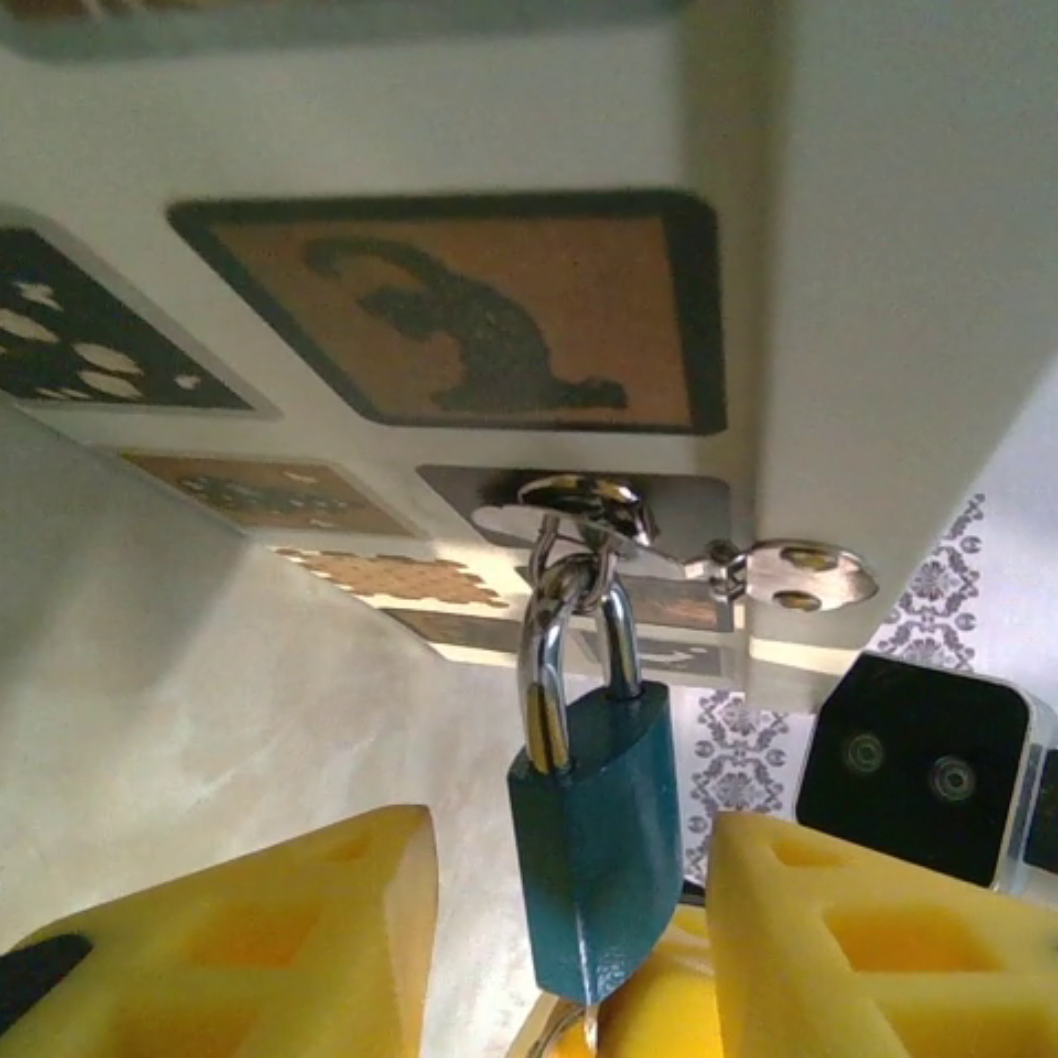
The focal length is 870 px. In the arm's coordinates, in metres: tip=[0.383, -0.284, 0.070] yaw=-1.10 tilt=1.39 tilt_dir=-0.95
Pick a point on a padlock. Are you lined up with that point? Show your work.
Padlock: at (591, 781)
Going straight down, the gripper lands at: (572, 852)
Gap right in the image: about -0.004 m
Gap up in the image: about 0.011 m
Image right, in the arm's axes = (cos(yaw), sin(yaw)) = (cos(-1.10), sin(-1.10)) = (0.454, -0.891)
Image up, in the arm's axes = (-sin(yaw), cos(yaw)) = (0.891, 0.454)
Move = gap right * image right + gap up * image up = -0.004 * (0.454, -0.891) + 0.011 * (0.891, 0.454) = (0.008, 0.009) m
Target = tip + move = (0.383, -0.284) + (0.008, 0.009) = (0.391, -0.275) m
Distance to move = sqrt(0.008^2 + 0.009^2) = 0.012 m
Lined up (within 0.02 m)? 0.012 < 0.02, so yes
